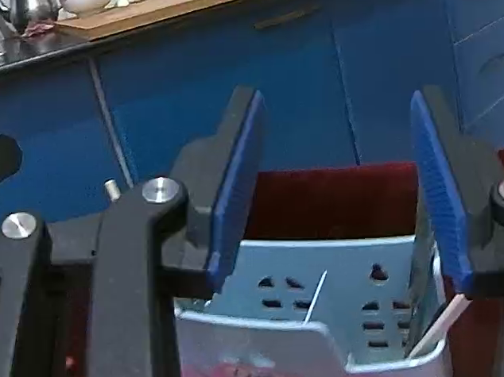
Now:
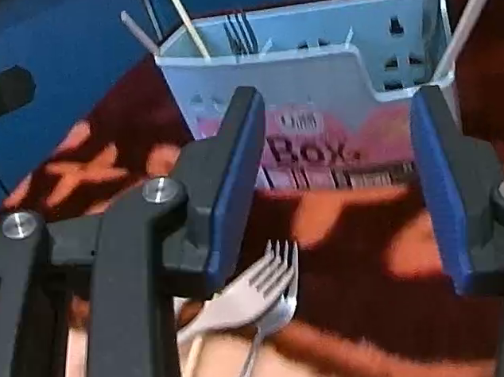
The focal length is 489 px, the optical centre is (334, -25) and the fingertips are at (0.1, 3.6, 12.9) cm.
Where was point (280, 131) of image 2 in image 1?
out of view
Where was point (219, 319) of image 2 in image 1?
out of view
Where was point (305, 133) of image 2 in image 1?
out of view
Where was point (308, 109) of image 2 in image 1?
[266, 370]
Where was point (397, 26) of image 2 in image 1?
[380, 273]
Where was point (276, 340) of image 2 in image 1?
out of view
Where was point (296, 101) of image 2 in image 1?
[252, 362]
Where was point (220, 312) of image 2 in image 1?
out of view
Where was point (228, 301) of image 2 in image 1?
out of view
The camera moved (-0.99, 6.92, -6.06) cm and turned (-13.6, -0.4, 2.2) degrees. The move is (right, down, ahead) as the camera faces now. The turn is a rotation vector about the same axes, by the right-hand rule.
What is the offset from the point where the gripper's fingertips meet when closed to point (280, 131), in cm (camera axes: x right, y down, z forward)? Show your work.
In image 1: out of view, so can't triangulate
Estimated depth ≈ 29.6 cm
Right of the camera ≈ -3.4 cm
Down from the camera ≈ 9.8 cm
Offset = (right, down, depth) - fingertips = (-3.4, 9.8, 29.6) - (0.1, 3.6, 12.9) = (-3.5, 6.2, 16.7) cm
Would the fingertips close on that exact spot? no
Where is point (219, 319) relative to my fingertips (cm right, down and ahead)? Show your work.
In image 1: out of view, so can't triangulate
Estimated depth ≈ 20.6 cm
Right of the camera ≈ -6.1 cm
Down from the camera ≈ 18.2 cm
Offset = (right, down, depth) - fingertips = (-6.1, 18.2, 20.6) - (0.1, 3.6, 12.9) = (-6.2, 14.6, 7.7) cm
Would the fingertips close on that exact spot? no
